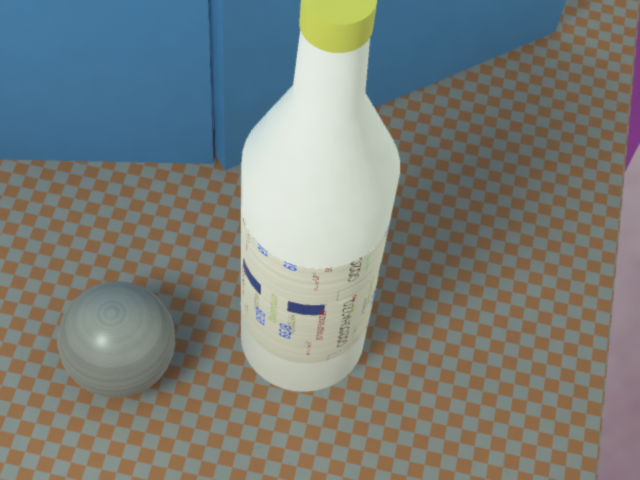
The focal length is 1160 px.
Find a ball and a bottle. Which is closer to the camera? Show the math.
Ball: at (116, 339), depth ≈ 63.6 cm
Bottle: at (316, 207), depth ≈ 52.9 cm
Comparison: 52.9 < 63.6
Closer to the camera: bottle
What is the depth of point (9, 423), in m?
0.67
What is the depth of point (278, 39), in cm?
68.4
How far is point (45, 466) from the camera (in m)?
0.66
